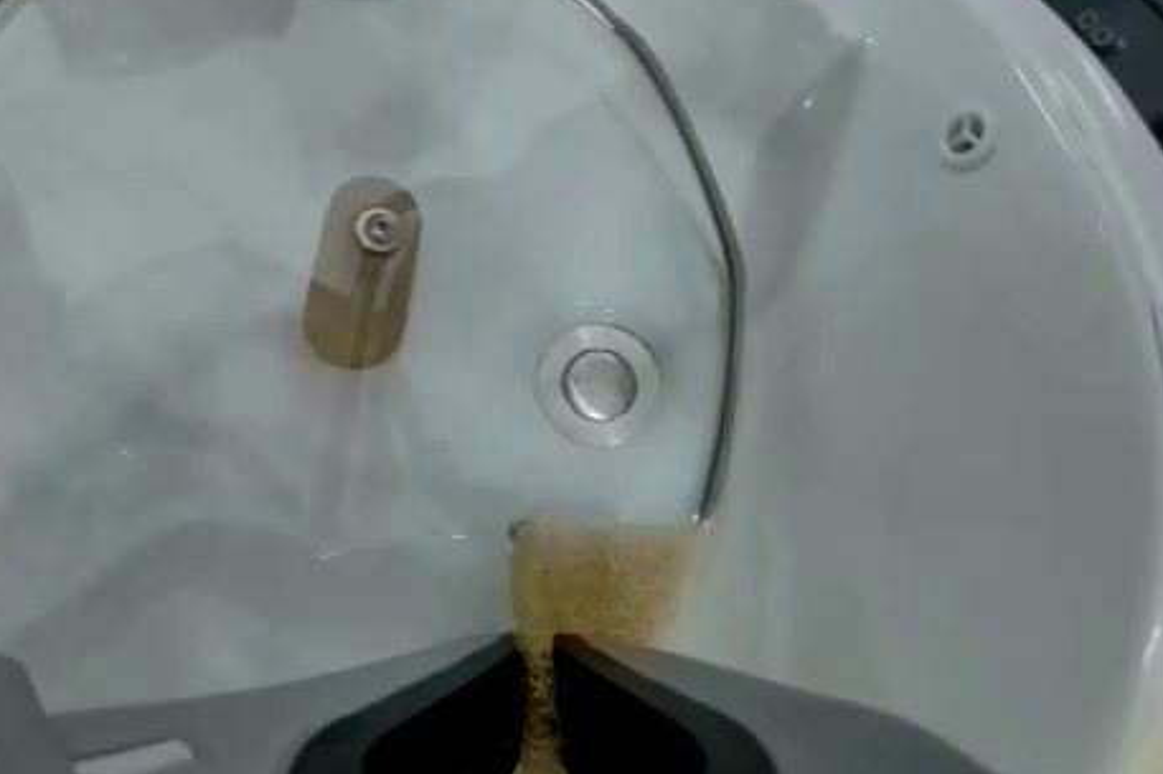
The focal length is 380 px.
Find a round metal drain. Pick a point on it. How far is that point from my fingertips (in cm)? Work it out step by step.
Where the fingertips would meet: at (525, 622), depth ~ 10.7 cm
Round metal drain: at (605, 381), depth ~ 17.7 cm
Ahead = object depth - fingertip depth = 17.7 - 10.7 = 7.0 cm
Right of the fingertips ~ 3.4 cm
Down from the fingertips ~ -8.2 cm
Distance = sqrt(ahead**2 + right**2 + down**2) = sqrt(7.0**2 + 3.4**2 + (-8.2)**2) = 11.3 cm
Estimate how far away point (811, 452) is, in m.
0.13
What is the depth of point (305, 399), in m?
0.15
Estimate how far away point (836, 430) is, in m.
0.12
